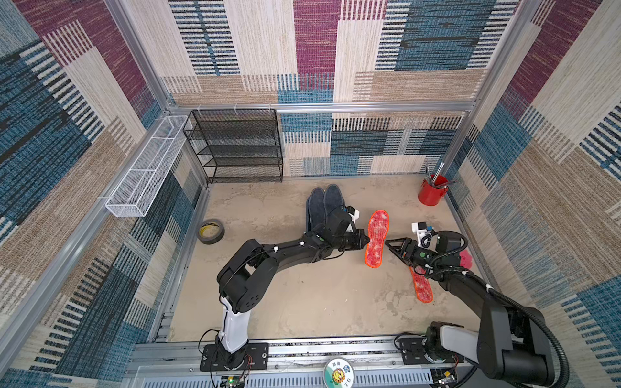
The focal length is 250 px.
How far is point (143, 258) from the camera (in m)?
0.818
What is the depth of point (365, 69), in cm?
86.4
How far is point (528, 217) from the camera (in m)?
0.758
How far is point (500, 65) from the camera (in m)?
0.833
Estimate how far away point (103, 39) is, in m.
0.672
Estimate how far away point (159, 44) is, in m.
0.793
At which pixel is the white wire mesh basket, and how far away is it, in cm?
(134, 195), 72.1 cm
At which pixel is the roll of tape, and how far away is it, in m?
(210, 231), 1.042 m
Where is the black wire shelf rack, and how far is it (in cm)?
(231, 143), 110.5 cm
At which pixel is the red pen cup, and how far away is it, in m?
(433, 187), 1.048 m
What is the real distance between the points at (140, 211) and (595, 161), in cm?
111.9
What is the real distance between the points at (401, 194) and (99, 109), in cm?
113.5
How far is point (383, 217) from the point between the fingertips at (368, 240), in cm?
12.2
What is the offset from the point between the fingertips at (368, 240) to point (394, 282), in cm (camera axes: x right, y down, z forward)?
9.9, 15.5, 1.9
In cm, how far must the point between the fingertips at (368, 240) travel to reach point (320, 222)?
22.9
